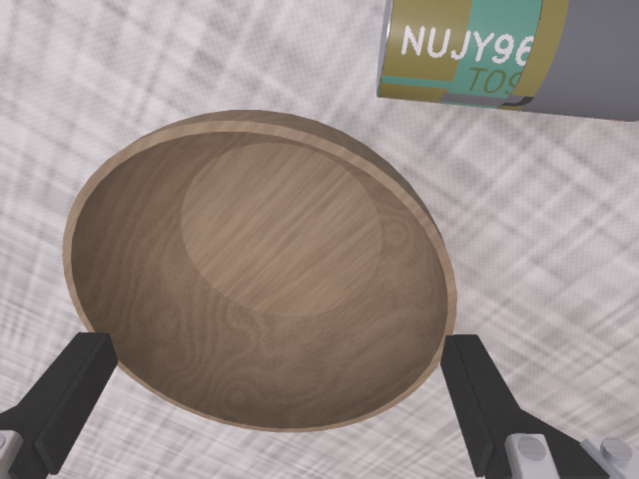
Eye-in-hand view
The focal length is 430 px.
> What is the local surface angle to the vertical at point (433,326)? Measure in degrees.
6°
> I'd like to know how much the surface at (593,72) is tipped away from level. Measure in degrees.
15°
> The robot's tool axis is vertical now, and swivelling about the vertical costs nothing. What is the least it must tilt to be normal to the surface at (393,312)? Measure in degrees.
61°
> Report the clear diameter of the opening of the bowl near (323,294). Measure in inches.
4 inches
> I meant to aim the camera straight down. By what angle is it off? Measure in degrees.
33°
